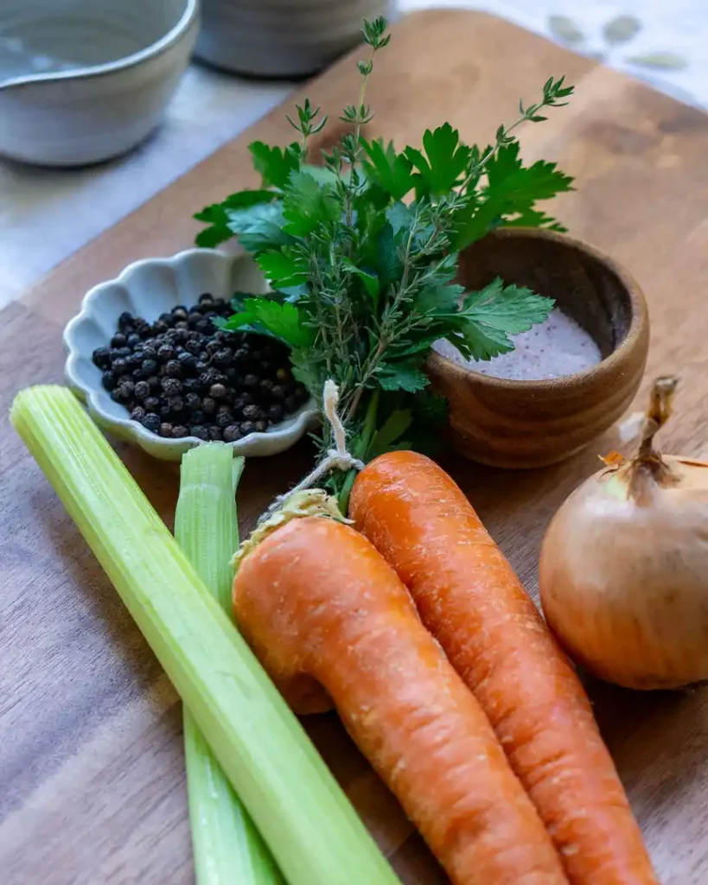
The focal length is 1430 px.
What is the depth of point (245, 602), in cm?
39.1
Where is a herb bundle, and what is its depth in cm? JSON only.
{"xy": [382, 258], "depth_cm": 42.7}
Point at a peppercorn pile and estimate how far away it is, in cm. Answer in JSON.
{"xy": [197, 375], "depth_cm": 44.5}
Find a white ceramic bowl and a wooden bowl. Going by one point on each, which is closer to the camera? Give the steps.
White ceramic bowl: at (149, 303), depth ~ 48.2 cm
Wooden bowl: at (564, 398), depth ~ 41.3 cm
Comparison: 41.3 < 48.2
Answer: wooden bowl
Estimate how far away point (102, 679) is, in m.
0.404
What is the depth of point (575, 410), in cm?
41.8
